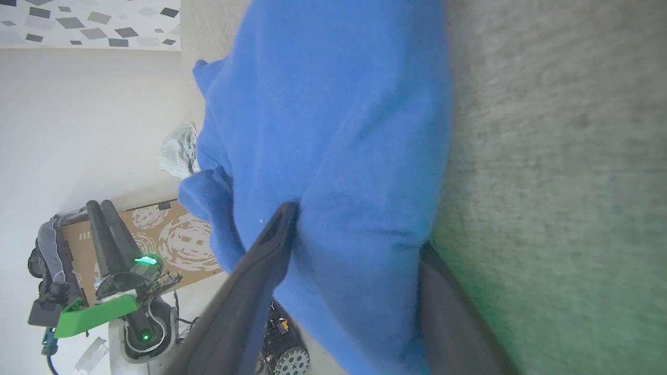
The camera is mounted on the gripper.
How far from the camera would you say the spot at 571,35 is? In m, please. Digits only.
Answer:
0.05
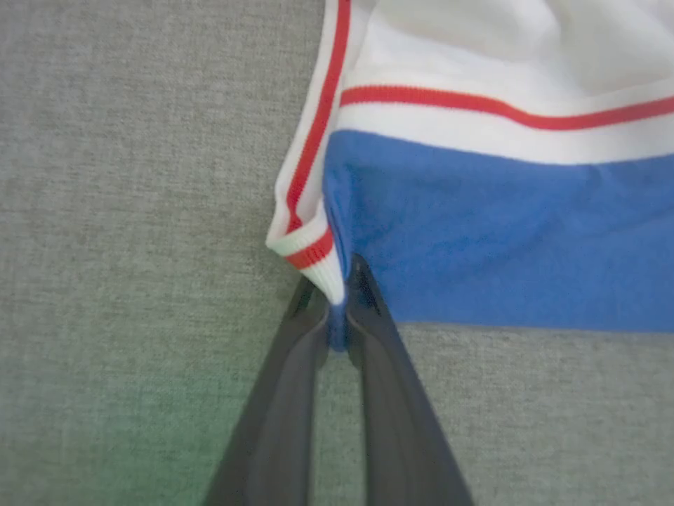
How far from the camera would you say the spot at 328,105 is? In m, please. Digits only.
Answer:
0.10
